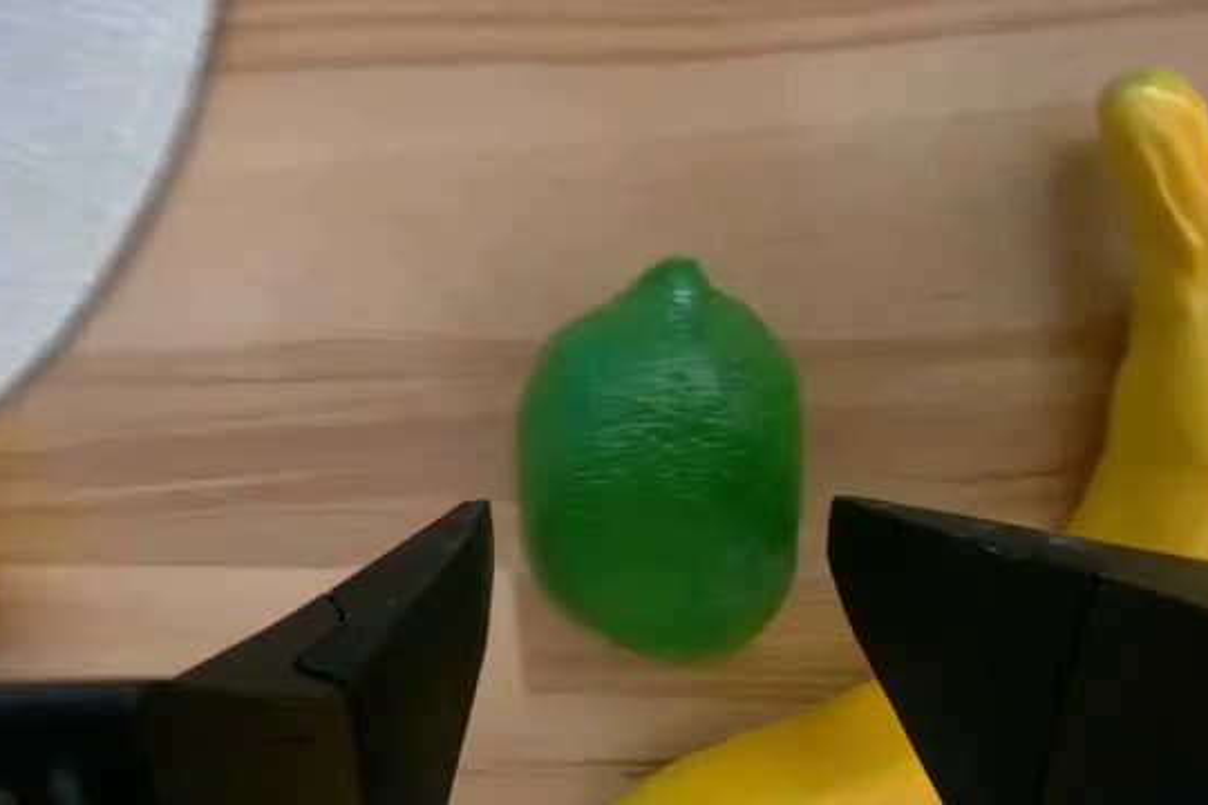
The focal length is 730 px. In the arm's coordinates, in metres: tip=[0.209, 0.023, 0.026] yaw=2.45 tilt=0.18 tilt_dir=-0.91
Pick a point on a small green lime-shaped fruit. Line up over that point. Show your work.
Small green lime-shaped fruit: pixel (663, 488)
Where the gripper would land: (671, 512)
Error right in the image ≈ -0.001 m
Error up in the image ≈ 0.004 m
Image right, in the arm's axes = (cos(yaw), sin(yaw)) = (cos(2.45), sin(2.45)) = (-0.770, 0.638)
Image up, in the arm's axes = (-sin(yaw), cos(yaw)) = (-0.638, -0.770)
Move = error right × image right + error up × image up = -0.001 × (-0.770, 0.638) + 0.004 × (-0.638, -0.770) = (-0.002, -0.004) m
Goal = tip + move = (0.209, 0.023) + (-0.002, -0.004) = (0.207, 0.019) m
Length of the move = √((-0.002)² + (-0.004)²) = 0.004 m
Already lined up (within 0.02 m)? 0.004 < 0.02, so yes
